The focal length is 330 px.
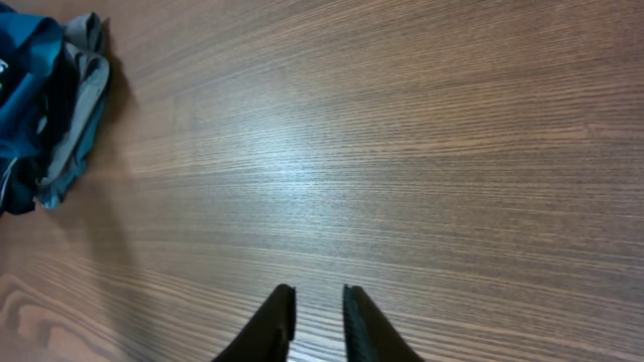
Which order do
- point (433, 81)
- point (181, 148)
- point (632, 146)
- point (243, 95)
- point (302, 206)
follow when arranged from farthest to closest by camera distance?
1. point (181, 148)
2. point (243, 95)
3. point (302, 206)
4. point (433, 81)
5. point (632, 146)

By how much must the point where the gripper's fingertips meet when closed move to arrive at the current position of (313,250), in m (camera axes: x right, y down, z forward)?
(-0.005, 0.027, 0.192)

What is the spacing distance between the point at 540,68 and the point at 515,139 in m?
0.049

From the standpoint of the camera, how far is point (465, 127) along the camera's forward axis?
0.235 m

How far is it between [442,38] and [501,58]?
1.83 inches

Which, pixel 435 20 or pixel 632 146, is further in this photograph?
pixel 435 20

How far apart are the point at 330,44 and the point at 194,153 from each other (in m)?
0.198

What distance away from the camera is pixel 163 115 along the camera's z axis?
41.7 centimetres

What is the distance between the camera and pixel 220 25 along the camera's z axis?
379mm

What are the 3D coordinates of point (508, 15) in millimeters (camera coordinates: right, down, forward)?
(133, -116, 227)

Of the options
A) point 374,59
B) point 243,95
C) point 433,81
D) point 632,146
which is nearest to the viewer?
point 632,146

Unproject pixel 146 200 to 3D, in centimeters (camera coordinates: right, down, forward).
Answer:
(-22.2, 2.6, 41.7)

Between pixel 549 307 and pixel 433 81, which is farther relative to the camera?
pixel 433 81

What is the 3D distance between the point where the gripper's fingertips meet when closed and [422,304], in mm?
171

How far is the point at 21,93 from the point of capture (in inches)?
15.84

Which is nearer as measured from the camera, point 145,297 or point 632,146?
point 632,146

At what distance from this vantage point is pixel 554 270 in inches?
7.87

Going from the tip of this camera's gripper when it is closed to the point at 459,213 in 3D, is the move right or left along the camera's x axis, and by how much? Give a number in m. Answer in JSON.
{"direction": "right", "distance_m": 0.100}

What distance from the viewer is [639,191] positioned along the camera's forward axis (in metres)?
0.184

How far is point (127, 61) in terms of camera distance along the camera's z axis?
1.560ft

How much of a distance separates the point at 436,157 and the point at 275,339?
0.678 feet

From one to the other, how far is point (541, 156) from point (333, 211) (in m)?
0.156

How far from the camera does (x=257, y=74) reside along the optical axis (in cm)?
34.2

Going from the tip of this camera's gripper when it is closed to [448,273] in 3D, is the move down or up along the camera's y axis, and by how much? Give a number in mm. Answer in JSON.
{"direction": "down", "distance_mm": 31}

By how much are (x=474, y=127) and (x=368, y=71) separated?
3.89 inches

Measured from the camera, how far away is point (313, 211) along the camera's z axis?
0.954 ft

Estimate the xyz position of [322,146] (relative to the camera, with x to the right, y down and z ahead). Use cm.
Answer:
(0.3, -3.0, 29.3)
